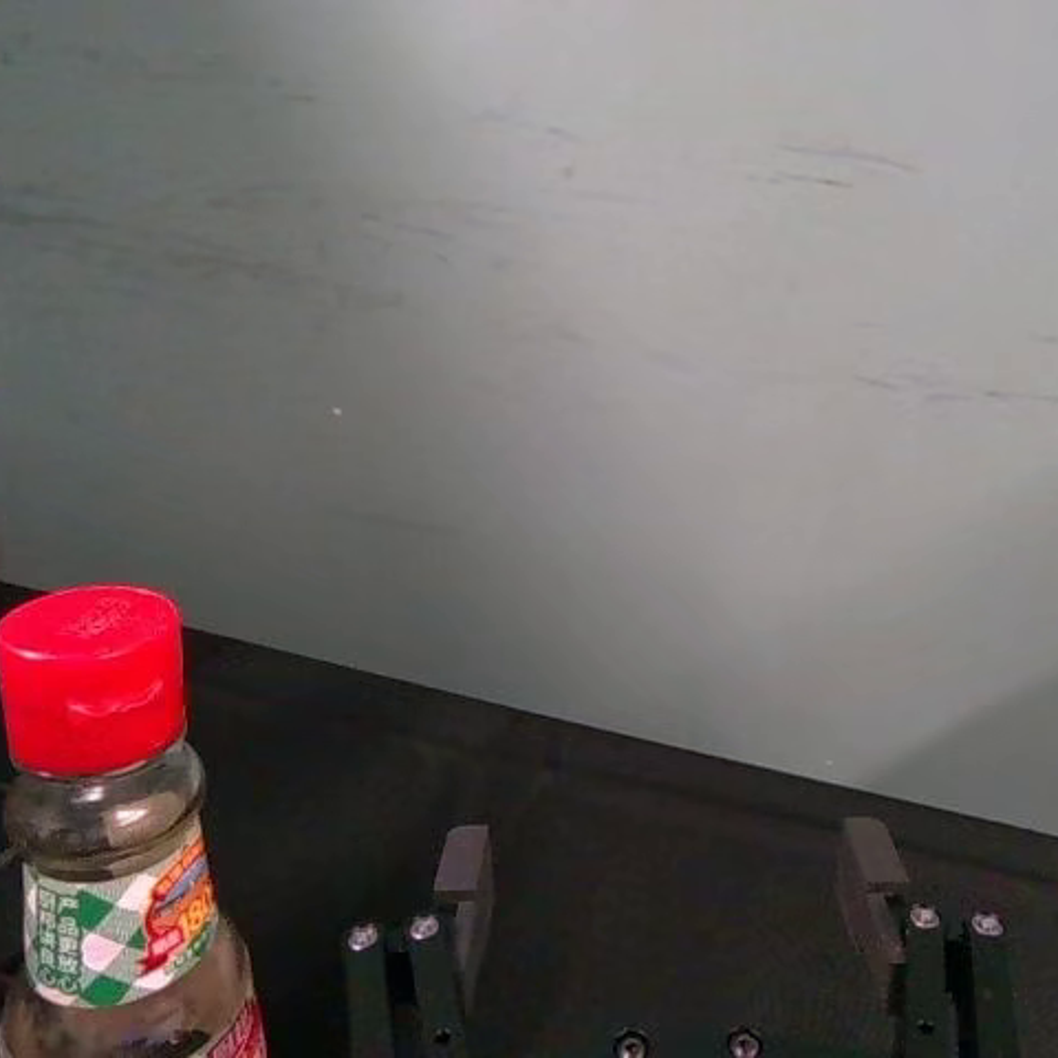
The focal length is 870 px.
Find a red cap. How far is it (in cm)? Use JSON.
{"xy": [89, 655], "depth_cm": 14.8}
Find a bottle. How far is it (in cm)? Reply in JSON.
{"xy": [133, 957], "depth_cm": 16.9}
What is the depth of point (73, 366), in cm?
77.7
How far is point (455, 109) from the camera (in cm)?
62.8
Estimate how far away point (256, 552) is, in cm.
80.7
